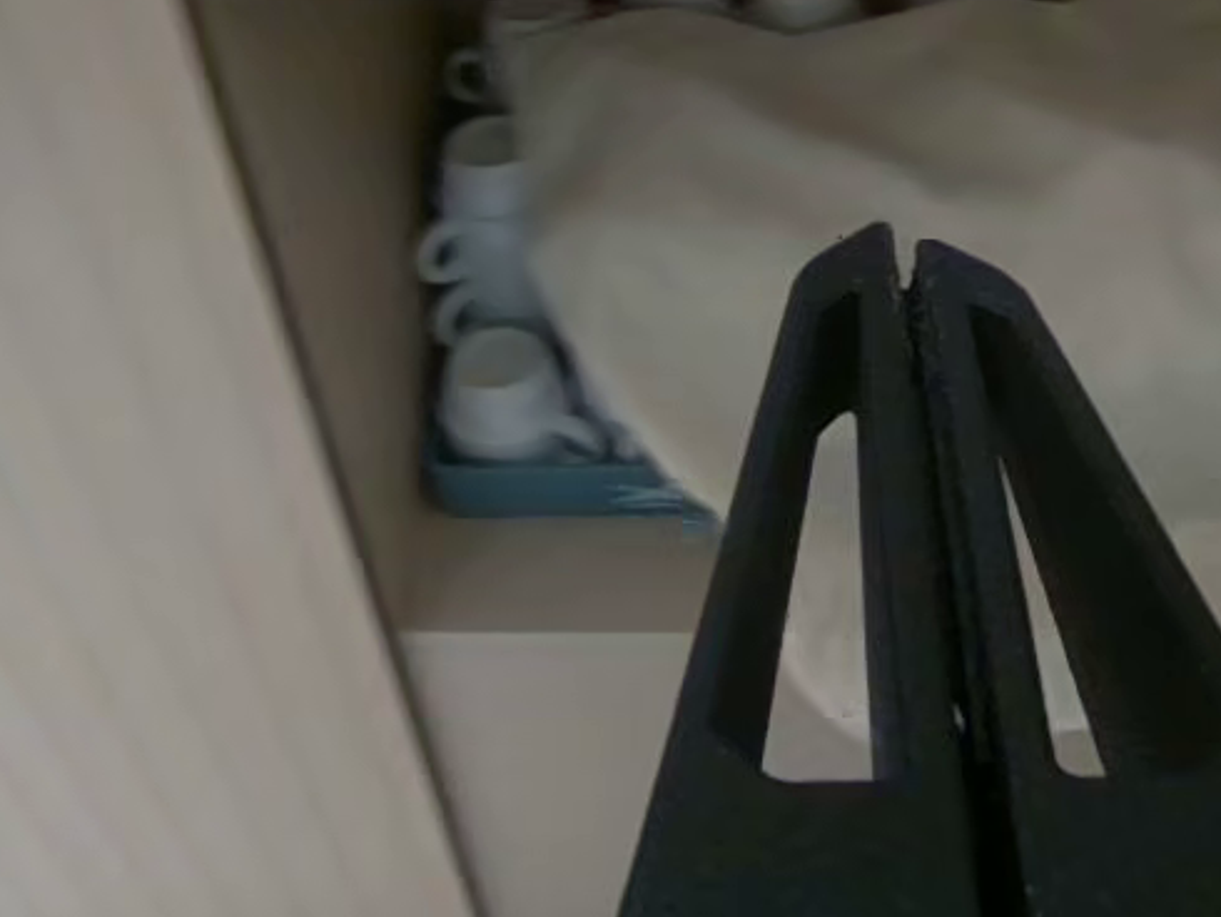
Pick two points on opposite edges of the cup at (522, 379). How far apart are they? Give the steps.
True span ≈ 7.3 cm
Edge pixels: (522, 327), (522, 459)
Apparent span = 459 - 327 = 132 px
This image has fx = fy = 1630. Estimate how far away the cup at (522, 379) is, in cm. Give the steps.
Depth = focal length × true span / apparent span = 1630 × 7.3 / 132 = 90.1 cm
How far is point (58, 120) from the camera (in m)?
0.619
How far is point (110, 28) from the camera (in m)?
0.590
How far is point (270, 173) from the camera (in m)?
0.670
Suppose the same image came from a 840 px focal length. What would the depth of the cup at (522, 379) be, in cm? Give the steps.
Depth = focal length × true span / apparent span = 840 × 7.3 / 132 = 46.5 cm
